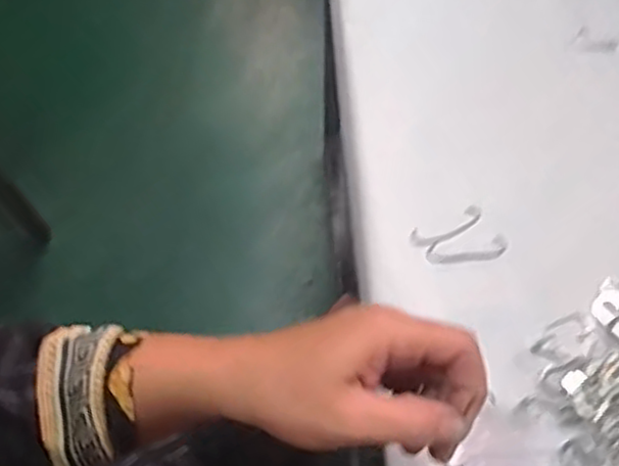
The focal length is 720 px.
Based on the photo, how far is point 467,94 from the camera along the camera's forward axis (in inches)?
22.50

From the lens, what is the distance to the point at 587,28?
0.594m

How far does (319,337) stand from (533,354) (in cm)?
21.1

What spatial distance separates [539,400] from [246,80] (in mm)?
1316

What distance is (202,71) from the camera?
65.81 inches

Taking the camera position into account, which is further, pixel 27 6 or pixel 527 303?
pixel 27 6

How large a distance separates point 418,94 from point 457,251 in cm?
13.7

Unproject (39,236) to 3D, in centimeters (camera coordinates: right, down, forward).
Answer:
(-54.6, 0.7, 143.8)

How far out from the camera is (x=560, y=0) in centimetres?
61.3

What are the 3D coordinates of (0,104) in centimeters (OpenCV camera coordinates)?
(-81.9, -34.0, 188.9)

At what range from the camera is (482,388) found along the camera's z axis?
0.324 m

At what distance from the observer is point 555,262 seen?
0.504 meters

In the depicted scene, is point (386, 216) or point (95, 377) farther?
point (386, 216)

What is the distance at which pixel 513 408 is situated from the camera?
18.06 inches

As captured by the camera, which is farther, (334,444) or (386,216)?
(386,216)

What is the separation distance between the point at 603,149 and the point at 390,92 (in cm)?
16.4

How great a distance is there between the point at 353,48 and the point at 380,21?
1.38 inches

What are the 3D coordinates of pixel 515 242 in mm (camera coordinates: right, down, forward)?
(145, 7, 511)

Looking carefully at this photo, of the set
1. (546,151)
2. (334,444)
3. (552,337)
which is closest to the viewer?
(334,444)

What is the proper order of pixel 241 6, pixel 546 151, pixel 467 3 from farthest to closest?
pixel 241 6, pixel 467 3, pixel 546 151

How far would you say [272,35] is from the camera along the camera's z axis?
1.737 metres

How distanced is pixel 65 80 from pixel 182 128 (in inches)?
20.56

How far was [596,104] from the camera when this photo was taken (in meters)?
0.562
